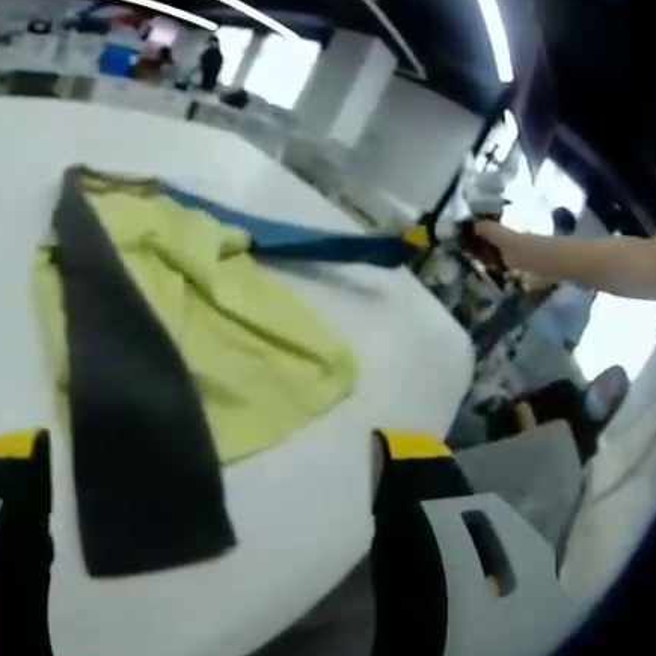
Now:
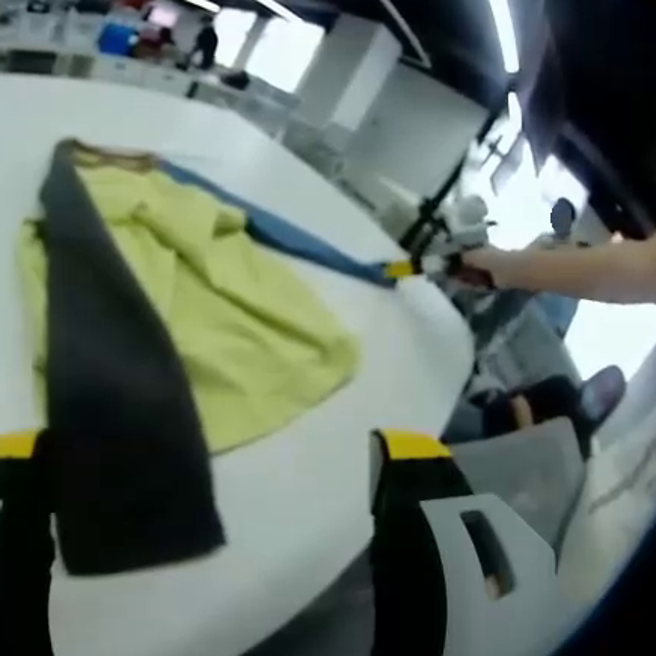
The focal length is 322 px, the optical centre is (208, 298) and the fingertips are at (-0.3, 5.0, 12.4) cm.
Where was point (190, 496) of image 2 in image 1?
[202, 503]
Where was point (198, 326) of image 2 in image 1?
[206, 345]
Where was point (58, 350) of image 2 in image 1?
[78, 370]
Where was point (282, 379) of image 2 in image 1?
[286, 393]
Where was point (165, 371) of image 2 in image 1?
[176, 387]
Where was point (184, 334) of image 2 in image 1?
[194, 353]
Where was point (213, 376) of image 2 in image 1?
[221, 392]
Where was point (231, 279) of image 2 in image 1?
[236, 300]
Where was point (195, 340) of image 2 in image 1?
[204, 358]
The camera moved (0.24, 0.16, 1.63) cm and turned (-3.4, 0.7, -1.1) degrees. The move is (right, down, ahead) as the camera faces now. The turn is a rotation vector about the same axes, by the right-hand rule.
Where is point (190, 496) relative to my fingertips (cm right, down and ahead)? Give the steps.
Match in image 1: (202, 503)
Lens distortion: too large to triangulate
Estimated depth: about 14.9 cm
Right of the camera: about -1.0 cm
Down from the camera: about 10.7 cm
Offset = (right, down, depth) - fingertips = (-1.0, 10.7, 14.9) - (-0.3, 5.0, 12.4) = (-0.7, 5.7, 2.5) cm
Between the fingers? no
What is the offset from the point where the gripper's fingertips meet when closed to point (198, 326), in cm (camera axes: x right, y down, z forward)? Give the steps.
Match in image 1: (206, 345)
Lens distortion: small
Corrected for the turn = (206, 345) rotated by (3.4, -0.7, 1.1) degrees = (201, 326)
Disparity in x = 201 - 198 = 3 px, too small to triangulate
Estimated depth: about 24.2 cm
Right of the camera = (x - centre x) * depth / focal length = (198 - 208) * 24.2 / 322 = -0.8 cm
Down from the camera = (y - centre y) * depth / focal length = (326 - 298) * 24.2 / 322 = 2.1 cm
Offset = (right, down, depth) - fingertips = (-0.8, 2.1, 24.2) - (-0.3, 5.0, 12.4) = (-0.5, -2.9, 11.8) cm
Between the fingers? no
